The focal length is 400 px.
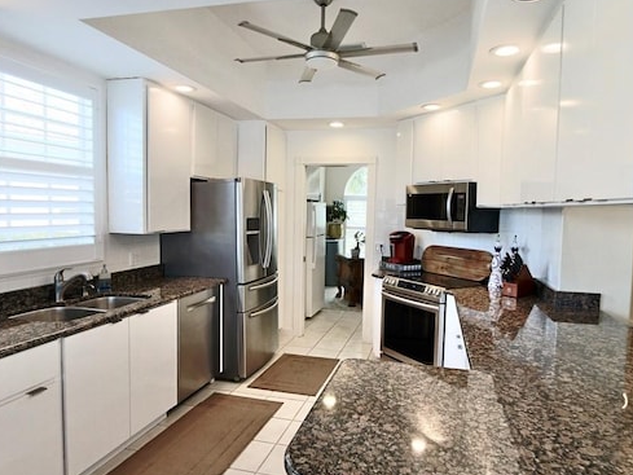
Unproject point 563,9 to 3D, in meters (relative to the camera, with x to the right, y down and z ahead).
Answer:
(1.01, -0.93, 1.56)

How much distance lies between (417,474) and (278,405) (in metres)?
2.48

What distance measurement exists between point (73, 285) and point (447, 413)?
2444 mm

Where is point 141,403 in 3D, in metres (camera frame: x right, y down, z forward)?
(-1.09, 1.03, 2.56)

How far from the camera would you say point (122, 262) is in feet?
10.3

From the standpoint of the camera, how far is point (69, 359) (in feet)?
6.64

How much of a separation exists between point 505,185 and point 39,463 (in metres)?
3.07

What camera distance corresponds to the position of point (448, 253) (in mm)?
3585

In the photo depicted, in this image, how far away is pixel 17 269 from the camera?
7.67 ft

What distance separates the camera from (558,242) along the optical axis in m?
2.37

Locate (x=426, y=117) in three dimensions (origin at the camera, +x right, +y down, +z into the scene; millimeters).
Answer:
(1022, -1116, 3635)

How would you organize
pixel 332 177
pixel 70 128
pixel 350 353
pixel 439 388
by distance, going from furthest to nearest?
pixel 332 177 > pixel 350 353 > pixel 70 128 > pixel 439 388

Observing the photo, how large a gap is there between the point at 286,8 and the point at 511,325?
7.97ft

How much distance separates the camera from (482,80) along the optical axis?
8.74 feet

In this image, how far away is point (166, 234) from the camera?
11.6 ft

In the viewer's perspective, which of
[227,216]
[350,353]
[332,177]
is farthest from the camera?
[332,177]

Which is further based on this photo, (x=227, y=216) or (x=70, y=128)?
(x=227, y=216)

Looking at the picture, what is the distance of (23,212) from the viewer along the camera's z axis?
2.36 meters

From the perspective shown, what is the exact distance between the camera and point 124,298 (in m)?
2.77

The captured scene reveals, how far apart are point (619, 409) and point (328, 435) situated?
0.81 m

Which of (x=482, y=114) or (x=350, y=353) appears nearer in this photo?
(x=482, y=114)

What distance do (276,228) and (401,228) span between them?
1.36m

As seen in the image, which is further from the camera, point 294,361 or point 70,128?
point 294,361
